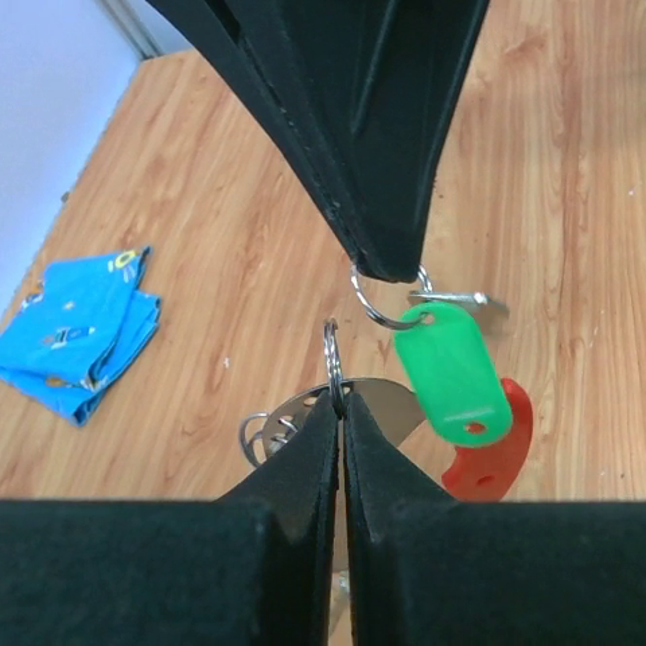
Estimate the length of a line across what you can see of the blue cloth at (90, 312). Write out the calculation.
Real size ≈ 18.7 cm
Endpoints: (30, 395), (137, 250)
Apparent size = √((137 − 30)² + (395 − 250)²) = 180 px
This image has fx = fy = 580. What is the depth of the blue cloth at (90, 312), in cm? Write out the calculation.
Depth = focal length × real size ÷ apparent size = 580 × 18.7 ÷ 180 = 60.3 cm
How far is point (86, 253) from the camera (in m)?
0.705
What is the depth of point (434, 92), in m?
0.133
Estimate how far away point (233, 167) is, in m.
0.676
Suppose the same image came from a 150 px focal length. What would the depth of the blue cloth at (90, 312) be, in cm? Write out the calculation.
Depth = focal length × real size ÷ apparent size = 150 × 18.7 ÷ 180 = 15.6 cm
